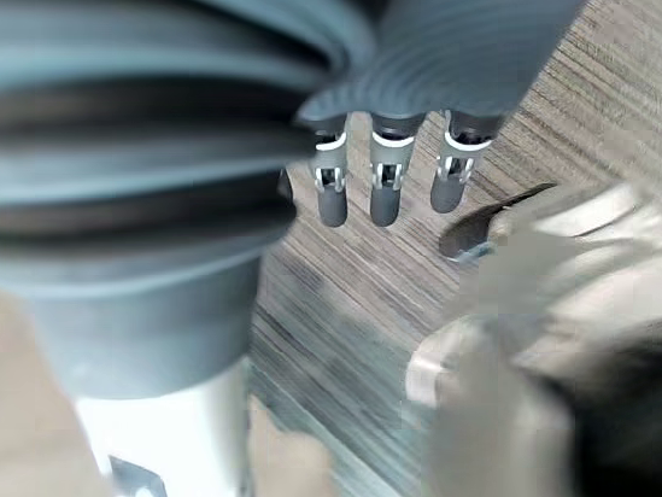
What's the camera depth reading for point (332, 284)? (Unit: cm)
60.4cm.

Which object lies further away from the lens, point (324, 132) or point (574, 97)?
Point (574, 97).

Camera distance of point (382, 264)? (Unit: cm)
57.9cm.

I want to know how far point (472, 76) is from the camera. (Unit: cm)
8.5cm.

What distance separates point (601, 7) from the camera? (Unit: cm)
46.6cm.

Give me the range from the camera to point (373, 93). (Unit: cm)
8.8cm.

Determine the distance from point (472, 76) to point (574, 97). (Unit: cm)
51.6cm.

